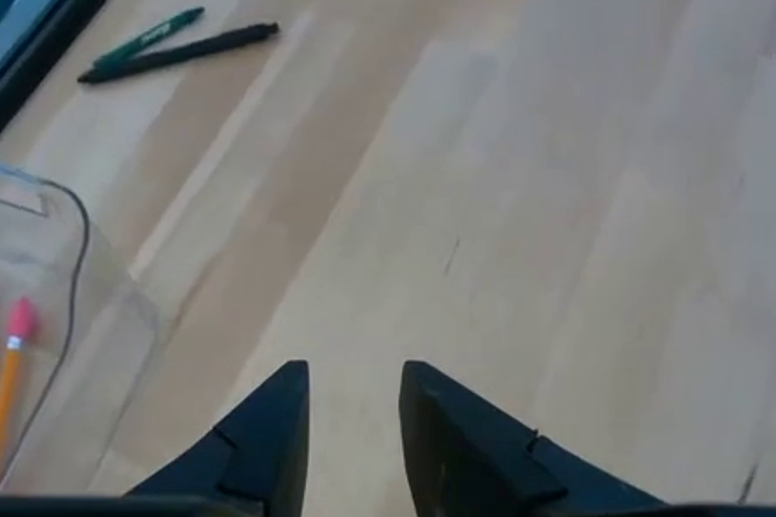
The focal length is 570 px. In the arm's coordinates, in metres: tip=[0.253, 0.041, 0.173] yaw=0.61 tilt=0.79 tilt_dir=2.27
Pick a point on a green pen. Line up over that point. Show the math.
Green pen: pixel (166, 28)
Spot straight below the gripper: (365, 491)
Error right in the picture: about -0.127 m
Error up in the picture: about 0.316 m
Picture right, in the arm's axes = (cos(yaw), sin(yaw)) = (cos(0.61), sin(0.61)) = (0.820, 0.573)
Picture up, in the arm's axes = (-sin(yaw), cos(yaw)) = (-0.573, 0.820)
Move = error right * picture right + error up * picture up = -0.127 * (0.820, 0.573) + 0.316 * (-0.573, 0.820) = (-0.285, 0.186) m
Target = tip + move = (0.253, 0.041) + (-0.285, 0.186) = (-0.032, 0.227) m
Length of the move = sqrt((-0.285)^2 + 0.186^2) = 0.340 m
Lined up before the move (within 0.02 m)? 0.340 >= 0.02, so no
